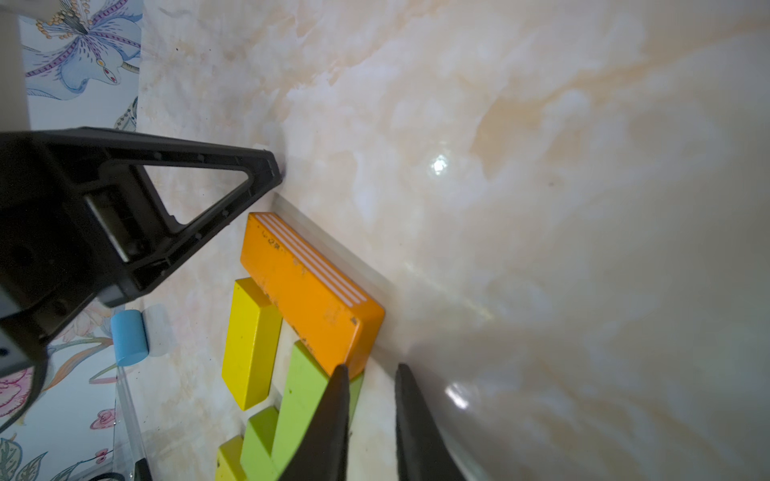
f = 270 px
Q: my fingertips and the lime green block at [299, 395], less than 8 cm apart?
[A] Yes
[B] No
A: [A]
